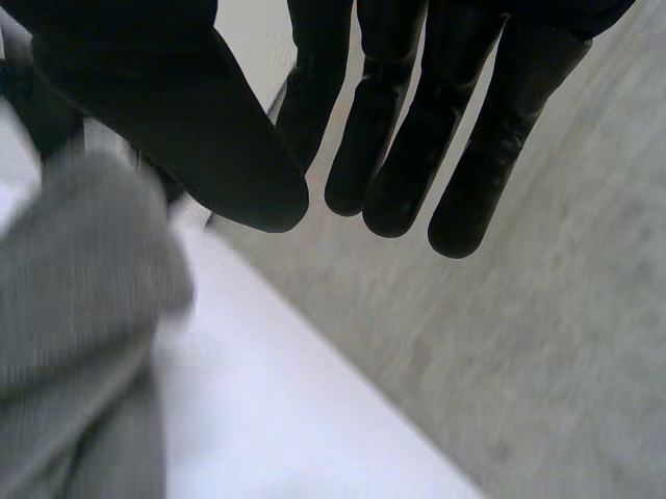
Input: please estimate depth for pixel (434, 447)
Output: 65.6 cm
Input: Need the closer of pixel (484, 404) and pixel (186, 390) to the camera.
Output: Pixel (186, 390)
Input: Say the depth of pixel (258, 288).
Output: 84.7 cm
